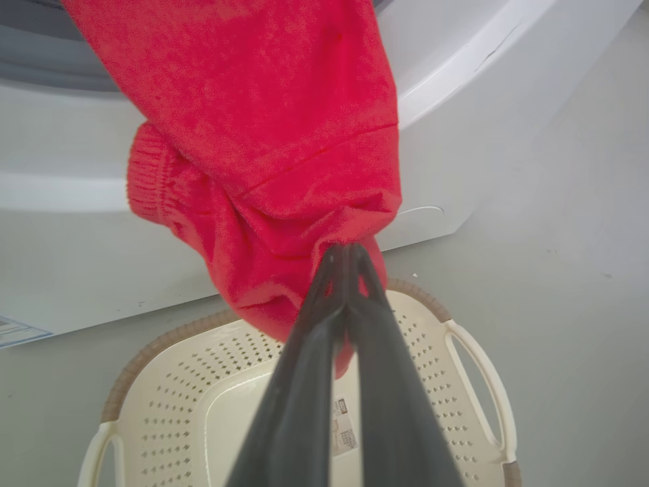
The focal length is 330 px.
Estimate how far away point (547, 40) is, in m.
0.215
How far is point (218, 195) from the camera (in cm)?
15.3
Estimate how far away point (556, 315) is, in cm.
49.2
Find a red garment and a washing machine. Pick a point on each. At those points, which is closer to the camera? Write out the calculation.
Red garment: pixel (254, 76), depth ≈ 14.6 cm
Washing machine: pixel (44, 258), depth ≈ 24.6 cm
Compare the depths: 14.6 < 24.6
Closer: red garment
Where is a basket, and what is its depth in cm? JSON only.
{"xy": [184, 396], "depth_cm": 34.5}
